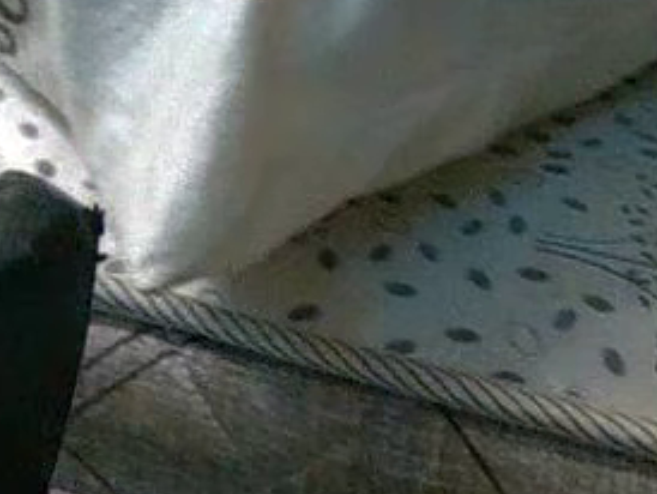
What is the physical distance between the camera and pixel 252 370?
0.852 feet

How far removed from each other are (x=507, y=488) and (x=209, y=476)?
0.260 ft

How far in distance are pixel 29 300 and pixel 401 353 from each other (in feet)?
0.61

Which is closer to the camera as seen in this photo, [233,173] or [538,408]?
[233,173]

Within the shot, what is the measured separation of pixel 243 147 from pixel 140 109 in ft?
0.11

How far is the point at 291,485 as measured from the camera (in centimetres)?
26.5

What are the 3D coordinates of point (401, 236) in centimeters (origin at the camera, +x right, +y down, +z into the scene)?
(2.1, -0.3, 28.8)

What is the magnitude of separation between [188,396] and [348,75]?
106 mm

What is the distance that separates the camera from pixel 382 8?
0.656 ft

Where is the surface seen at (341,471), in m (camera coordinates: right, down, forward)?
(0.003, 0.058, 0.260)

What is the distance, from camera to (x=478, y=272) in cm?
28.1

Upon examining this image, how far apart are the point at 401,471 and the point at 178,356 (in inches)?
2.57

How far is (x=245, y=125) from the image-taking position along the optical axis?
183mm

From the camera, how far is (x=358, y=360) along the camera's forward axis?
25.7 centimetres

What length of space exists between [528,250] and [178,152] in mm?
136

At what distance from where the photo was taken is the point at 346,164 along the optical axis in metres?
0.22

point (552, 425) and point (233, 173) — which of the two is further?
point (552, 425)

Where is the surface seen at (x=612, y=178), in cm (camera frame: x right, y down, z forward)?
(9.1, -2.2, 31.2)

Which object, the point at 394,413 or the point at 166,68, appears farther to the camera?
the point at 394,413

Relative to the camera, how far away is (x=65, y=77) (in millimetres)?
234

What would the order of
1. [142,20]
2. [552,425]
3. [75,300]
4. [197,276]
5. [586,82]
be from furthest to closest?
[586,82]
[552,425]
[142,20]
[197,276]
[75,300]

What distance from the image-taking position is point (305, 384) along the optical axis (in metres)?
0.26

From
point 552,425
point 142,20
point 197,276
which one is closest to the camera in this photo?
point 197,276
